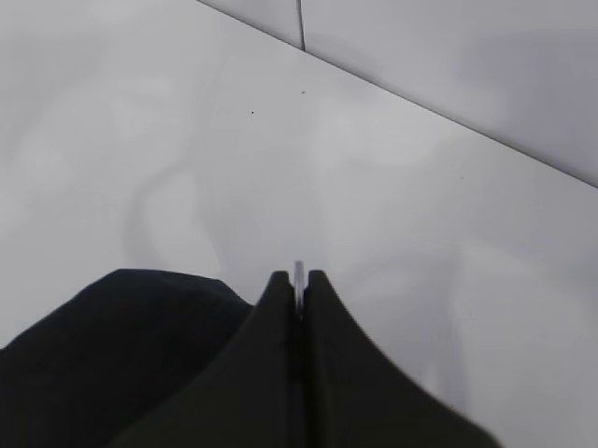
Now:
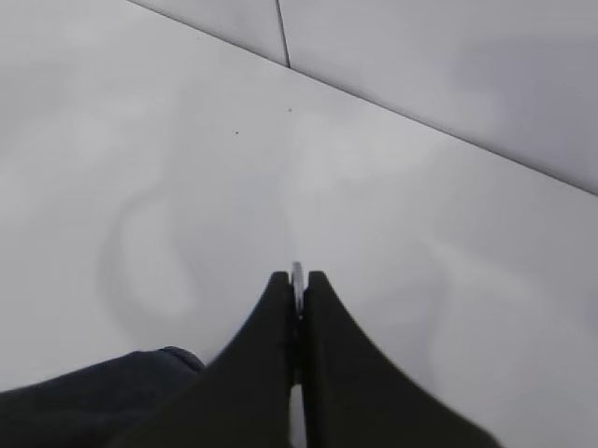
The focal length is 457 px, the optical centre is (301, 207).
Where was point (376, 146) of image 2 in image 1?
[386, 131]
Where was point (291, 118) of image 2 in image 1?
[306, 101]
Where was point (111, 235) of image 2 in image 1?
[131, 206]
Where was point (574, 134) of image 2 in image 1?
[577, 127]
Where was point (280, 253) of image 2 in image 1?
[292, 230]
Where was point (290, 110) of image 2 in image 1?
[304, 93]
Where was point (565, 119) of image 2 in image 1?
[570, 113]
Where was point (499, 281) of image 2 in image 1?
[498, 264]
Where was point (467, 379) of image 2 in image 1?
[463, 352]
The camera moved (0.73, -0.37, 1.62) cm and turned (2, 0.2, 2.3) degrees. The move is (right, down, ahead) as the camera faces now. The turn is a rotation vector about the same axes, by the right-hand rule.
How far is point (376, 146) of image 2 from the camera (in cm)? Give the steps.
Match in image 1: (386, 131)
Lens distortion: small
Corrected for the turn = (386, 131) rotated by (-2, -0.2, -2.3) degrees = (381, 144)
Parallax in x = 381 - 376 = 5 px, too small to triangulate
Estimated depth ≈ 36.5 cm
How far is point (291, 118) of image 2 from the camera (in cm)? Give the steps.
Match in image 1: (306, 101)
Lens distortion: small
Corrected for the turn = (306, 101) rotated by (-2, -0.2, -2.3) degrees = (300, 118)
Parallax in x = 300 - 291 = 9 px, too small to triangulate
Estimated depth ≈ 38.7 cm
